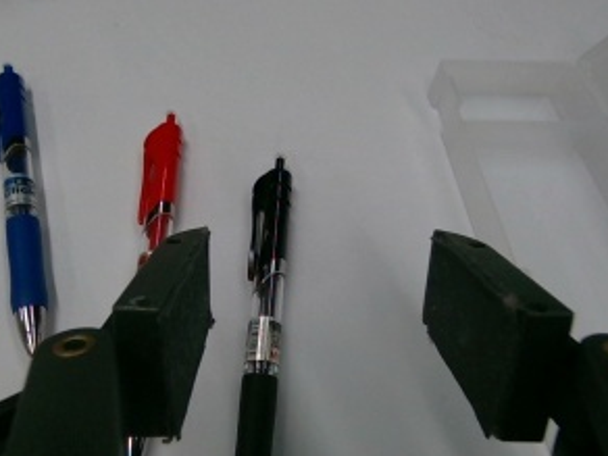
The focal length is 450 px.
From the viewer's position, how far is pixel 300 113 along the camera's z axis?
0.736 ft

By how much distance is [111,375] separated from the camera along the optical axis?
0.192 ft

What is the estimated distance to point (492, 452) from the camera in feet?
0.50

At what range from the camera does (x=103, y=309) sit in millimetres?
160

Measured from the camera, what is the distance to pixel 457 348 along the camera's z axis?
0.09 m

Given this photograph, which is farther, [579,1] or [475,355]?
[579,1]

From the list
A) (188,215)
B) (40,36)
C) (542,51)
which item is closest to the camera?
(188,215)

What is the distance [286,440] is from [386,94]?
17.3cm

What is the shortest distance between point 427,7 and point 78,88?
213 mm

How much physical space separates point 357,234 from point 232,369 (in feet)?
0.24

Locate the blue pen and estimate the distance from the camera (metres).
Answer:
(17,219), 0.163 metres

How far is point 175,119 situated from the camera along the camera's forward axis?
0.698 ft

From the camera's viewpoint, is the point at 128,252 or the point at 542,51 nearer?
the point at 128,252

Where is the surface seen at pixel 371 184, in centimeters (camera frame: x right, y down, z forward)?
(3.0, -2.0, 20.6)

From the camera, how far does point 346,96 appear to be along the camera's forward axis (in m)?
0.23

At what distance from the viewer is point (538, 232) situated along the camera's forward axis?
202 mm

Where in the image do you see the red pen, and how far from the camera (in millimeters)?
[161, 175], 183 millimeters

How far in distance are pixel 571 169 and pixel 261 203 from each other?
151mm

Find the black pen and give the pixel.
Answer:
[269,280]

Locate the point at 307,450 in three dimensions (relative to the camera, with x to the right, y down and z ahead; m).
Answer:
(0.001, 0.071, 0.144)
